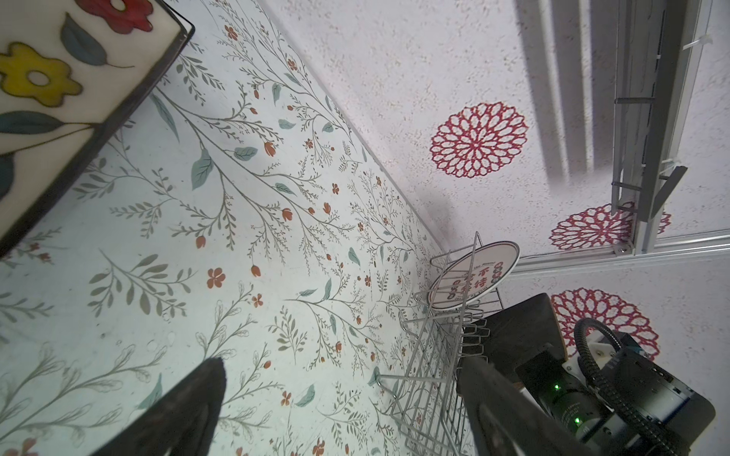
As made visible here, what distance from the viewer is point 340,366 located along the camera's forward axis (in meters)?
0.311

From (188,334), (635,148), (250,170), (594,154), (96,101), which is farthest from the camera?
(594,154)

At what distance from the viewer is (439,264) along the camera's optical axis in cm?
66.6

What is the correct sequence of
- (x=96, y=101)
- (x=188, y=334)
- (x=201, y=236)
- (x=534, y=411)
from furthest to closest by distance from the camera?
1. (x=201, y=236)
2. (x=188, y=334)
3. (x=96, y=101)
4. (x=534, y=411)

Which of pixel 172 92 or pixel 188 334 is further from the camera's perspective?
pixel 172 92

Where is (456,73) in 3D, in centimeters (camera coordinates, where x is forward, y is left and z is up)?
(41.2, -18.4, 23.2)

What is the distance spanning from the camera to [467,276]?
20.75 inches

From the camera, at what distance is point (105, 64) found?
0.169 metres

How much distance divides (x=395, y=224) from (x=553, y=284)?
551 millimetres

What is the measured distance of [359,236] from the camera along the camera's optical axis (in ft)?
1.332

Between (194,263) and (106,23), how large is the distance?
0.557 ft

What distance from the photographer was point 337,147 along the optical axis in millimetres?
411

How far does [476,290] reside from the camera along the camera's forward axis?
1.507ft

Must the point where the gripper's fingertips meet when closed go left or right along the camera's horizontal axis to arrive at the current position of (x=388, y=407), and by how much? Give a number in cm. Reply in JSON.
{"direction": "right", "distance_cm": 6.7}

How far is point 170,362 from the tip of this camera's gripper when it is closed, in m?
0.157

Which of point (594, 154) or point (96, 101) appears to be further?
point (594, 154)

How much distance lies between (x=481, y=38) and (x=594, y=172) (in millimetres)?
362

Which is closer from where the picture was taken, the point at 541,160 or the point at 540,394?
the point at 540,394

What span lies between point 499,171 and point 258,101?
0.501 metres

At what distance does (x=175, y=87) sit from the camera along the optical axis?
0.229 m

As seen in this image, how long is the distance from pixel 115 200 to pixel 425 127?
0.479 meters

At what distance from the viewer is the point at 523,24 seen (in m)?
0.351

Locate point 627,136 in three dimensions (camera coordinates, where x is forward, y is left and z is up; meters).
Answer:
(0.331, -0.369, 0.109)

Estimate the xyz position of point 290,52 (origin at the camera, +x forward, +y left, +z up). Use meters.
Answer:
(0.369, 0.076, 0.236)

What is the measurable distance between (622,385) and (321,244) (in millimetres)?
350

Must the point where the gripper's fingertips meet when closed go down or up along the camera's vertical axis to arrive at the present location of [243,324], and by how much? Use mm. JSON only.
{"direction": "down", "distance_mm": 32}

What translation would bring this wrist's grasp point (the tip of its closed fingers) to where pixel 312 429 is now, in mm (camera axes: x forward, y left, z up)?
(170, 31, -146)
